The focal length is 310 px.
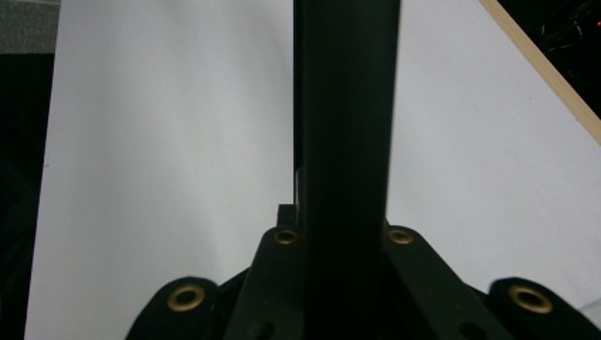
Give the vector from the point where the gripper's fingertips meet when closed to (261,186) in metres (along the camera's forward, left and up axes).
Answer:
(0.089, 0.034, -0.004)

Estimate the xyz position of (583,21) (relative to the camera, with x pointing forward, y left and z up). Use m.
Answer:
(1.454, -1.341, 0.699)

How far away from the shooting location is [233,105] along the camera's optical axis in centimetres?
22.8

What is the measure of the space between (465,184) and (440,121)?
66 millimetres

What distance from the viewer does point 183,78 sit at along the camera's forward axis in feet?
0.749

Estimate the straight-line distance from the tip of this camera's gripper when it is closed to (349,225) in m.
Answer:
0.065

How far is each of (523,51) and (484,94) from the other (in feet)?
0.639

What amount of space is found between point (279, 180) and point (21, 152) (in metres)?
0.214

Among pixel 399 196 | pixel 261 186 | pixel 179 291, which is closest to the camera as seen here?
pixel 179 291

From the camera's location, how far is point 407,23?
0.358 meters

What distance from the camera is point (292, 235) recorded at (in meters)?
0.079

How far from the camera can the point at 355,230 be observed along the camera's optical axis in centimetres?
4.8

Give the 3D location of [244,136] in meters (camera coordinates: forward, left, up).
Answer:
(0.217, 0.039, 0.023)

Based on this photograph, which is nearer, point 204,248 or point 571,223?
point 204,248

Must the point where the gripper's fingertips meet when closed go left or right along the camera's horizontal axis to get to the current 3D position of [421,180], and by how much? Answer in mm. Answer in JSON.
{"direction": "right", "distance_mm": 87}

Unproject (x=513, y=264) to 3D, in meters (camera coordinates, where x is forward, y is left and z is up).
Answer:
(0.224, -0.157, -0.070)

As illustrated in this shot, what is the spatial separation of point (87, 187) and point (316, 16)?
0.596ft

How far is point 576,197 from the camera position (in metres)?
0.281

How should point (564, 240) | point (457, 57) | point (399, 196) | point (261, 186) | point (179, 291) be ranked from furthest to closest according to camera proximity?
point (457, 57) → point (564, 240) → point (399, 196) → point (261, 186) → point (179, 291)

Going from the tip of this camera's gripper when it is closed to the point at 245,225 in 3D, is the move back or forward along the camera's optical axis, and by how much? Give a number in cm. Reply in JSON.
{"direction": "forward", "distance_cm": 7.3}

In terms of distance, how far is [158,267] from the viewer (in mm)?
161

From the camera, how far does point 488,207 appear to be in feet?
0.806

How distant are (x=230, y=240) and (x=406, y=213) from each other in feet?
0.409

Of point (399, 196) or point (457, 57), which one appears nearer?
point (399, 196)

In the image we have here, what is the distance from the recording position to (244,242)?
0.590ft

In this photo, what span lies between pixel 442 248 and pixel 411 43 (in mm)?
232

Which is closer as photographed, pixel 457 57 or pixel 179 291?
pixel 179 291
